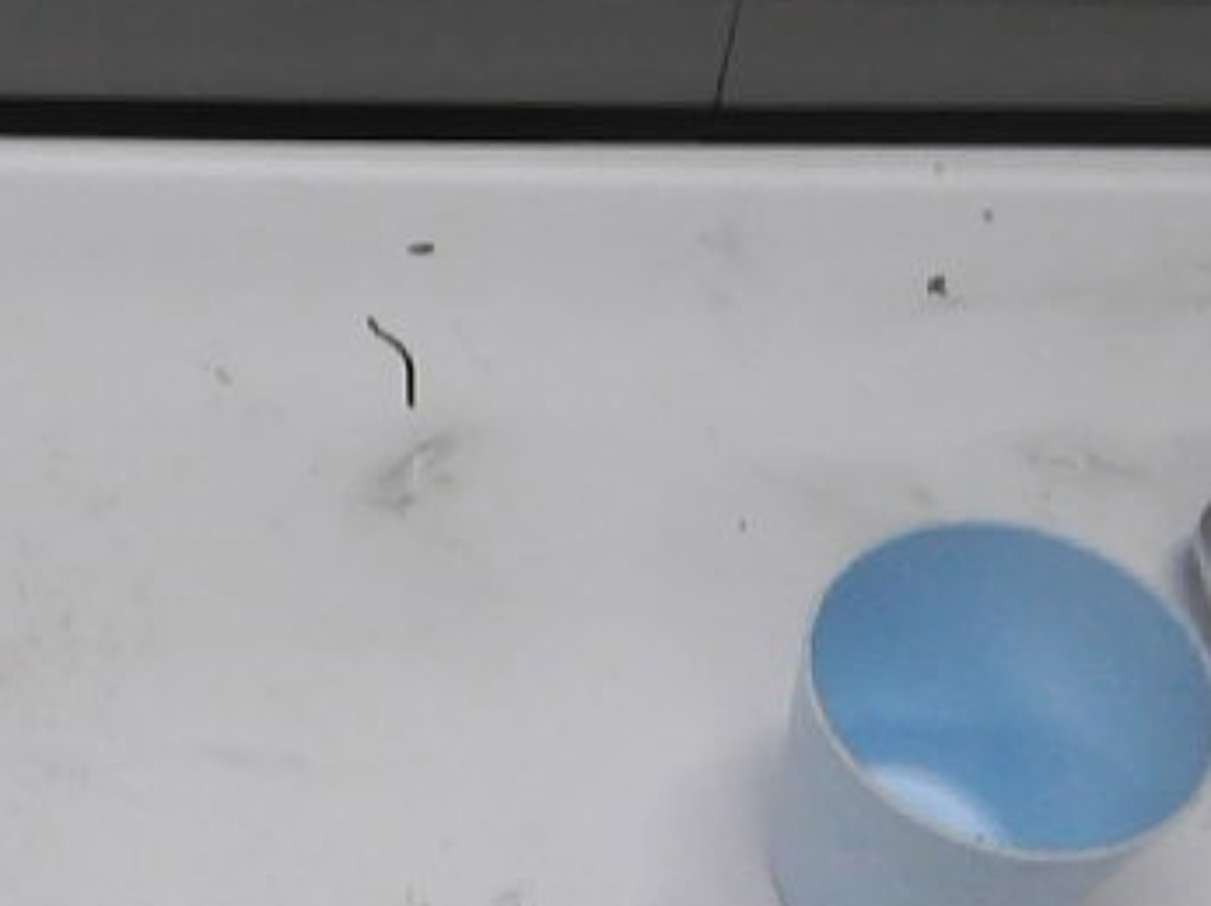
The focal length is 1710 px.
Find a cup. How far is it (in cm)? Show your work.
Pixel: (1006, 708)
Edges: (782, 892), (1137, 581)
Apparent size = √((1137 - 782)² + (892 - 581)²) = 472 px
Actual size ≈ 9.4 cm
Distance from the camera = focal length · actual size / apparent size = 1710 · 9.4 / 472 = 34.1 cm
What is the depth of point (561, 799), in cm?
39.1
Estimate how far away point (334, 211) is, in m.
0.492
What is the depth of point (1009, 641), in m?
0.355
